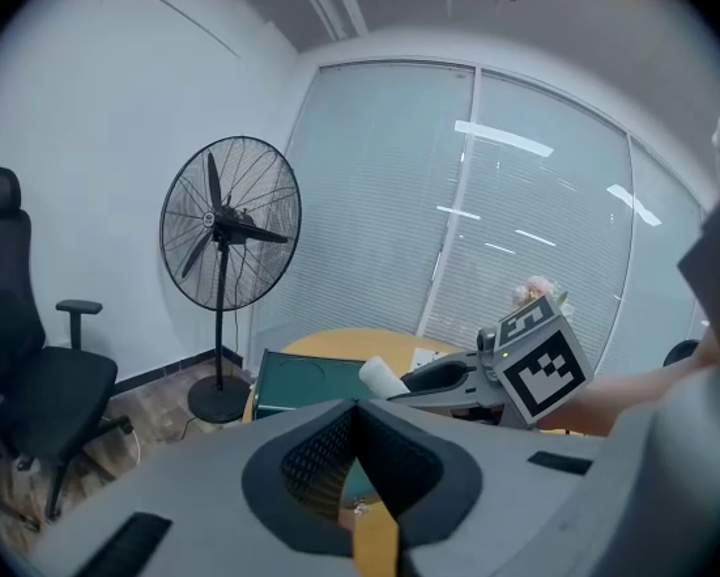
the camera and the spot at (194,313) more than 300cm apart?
No

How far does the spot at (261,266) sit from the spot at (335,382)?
Approx. 65.6cm

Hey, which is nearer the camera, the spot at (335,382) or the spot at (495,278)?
The spot at (335,382)

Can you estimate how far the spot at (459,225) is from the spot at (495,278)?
Approx. 31.6cm

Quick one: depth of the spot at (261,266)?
Approx. 79.8cm

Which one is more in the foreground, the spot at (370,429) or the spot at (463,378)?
The spot at (370,429)

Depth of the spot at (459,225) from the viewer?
Approx. 90.4cm

